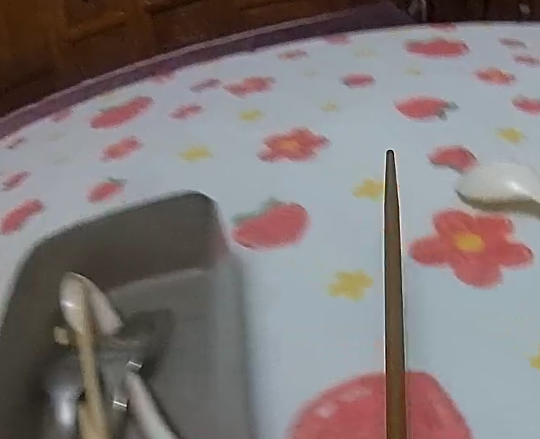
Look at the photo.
camera depth of the spot at column 294, row 1: 121 centimeters
camera depth of the spot at column 348, row 422: 20 centimeters
camera depth of the spot at column 460, row 57: 54 centimeters
